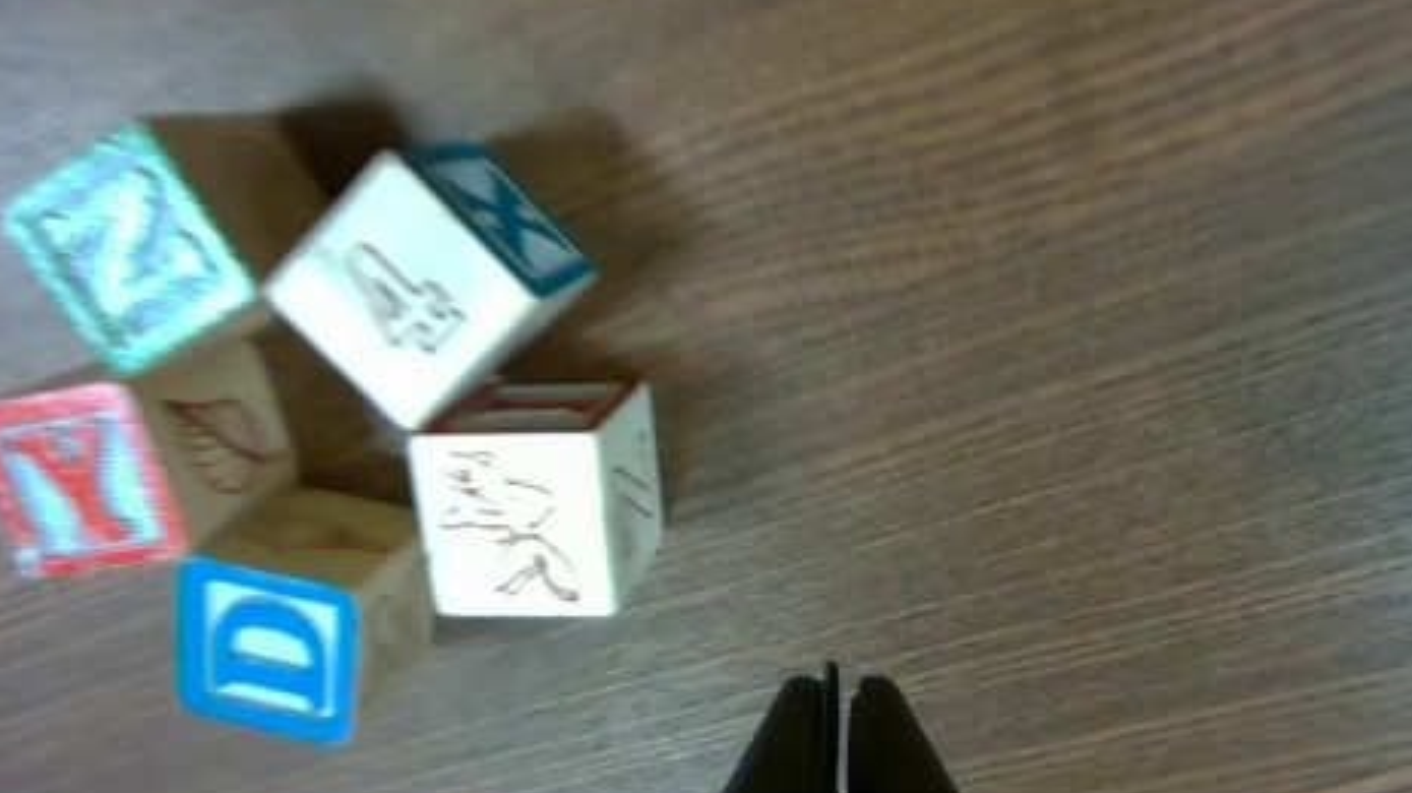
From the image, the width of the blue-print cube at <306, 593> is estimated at 4 centimeters.
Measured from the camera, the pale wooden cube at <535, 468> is 15 centimeters away.
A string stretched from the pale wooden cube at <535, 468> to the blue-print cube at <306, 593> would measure 5 centimeters.
